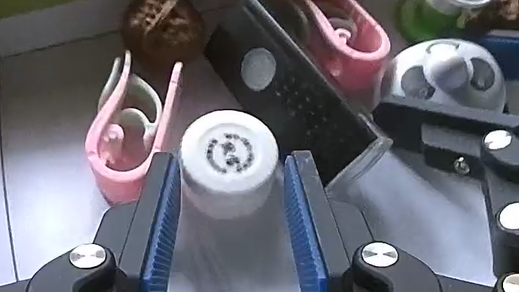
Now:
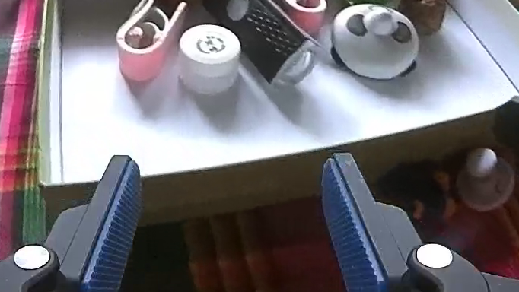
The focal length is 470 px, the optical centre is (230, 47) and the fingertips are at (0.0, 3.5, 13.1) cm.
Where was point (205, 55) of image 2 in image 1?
[225, 177]
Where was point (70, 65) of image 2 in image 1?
[18, 185]
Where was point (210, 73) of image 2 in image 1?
[234, 199]
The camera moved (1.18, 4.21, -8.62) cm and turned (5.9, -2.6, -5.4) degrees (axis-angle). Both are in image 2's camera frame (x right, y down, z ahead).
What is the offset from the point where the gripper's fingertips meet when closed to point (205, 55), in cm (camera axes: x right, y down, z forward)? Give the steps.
In image 1: (225, 177)
Lens distortion: small
Without the rotation = (225, 177) rotated by (-5.9, 2.6, 5.4) degrees = (232, 231)
Parallax in y = 231 − 55 = 176 px
Pixels from centre = 231 − 47 = 184 px
Depth = (focal length × move down − pixels from centre × move ahead) ÷ parallax = (470 × 4.21 − 184 × (-8.62)) ÷ 176 = (1978.7 − (-1586.08)) ÷ 176 = 3564.78 ÷ 176 = 20.3 cm
Right of the camera = (x − centre x) × depth ÷ focal length = (205 − 230) × 20.3 ÷ 470 = -1.1 cm
Down from the camera = (y − centre y) × depth ÷ focal length = (55 − 47) × 20.3 ÷ 470 = 0.3 cm
From the fingertips = (right, down, depth) − fingertips = (-1.1, 0.3, 20.3) − (0.0, 3.5, 13.1) = (-1.1, -3.2, 7.2) cm
Would closing now pinch that exact spot? no
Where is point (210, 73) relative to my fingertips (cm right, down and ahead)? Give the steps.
In image 1: (234, 199)
Lens distortion: small
Without the rotation = (234, 199) rotated by (-5.9, 2.6, 5.4) degrees = (239, 255)
Parallax in y = 255 − 73 = 182 px
Pixels from centre = 255 − 47 = 208 px
Depth = (focal length × move down − pixels from centre × move ahead) ÷ parallax = (470 × 4.21 − 208 × (-8.62)) ÷ 182 = (1978.7 − (-1792.96)) ÷ 182 = 3771.66 ÷ 182 = 20.7 cm
Right of the camera = (x − centre x) × depth ÷ focal length = (210 − 230) × 20.7 ÷ 470 = -0.9 cm
Down from the camera = (y − centre y) × depth ÷ focal length = (73 − 47) × 20.7 ÷ 470 = 1.1 cm
From the fingertips = (right, down, depth) − fingertips = (-0.9, 1.1, 20.7) − (0.0, 3.5, 13.1) = (-0.9, -2.4, 7.6) cm
Would closing now pinch that exact spot? no
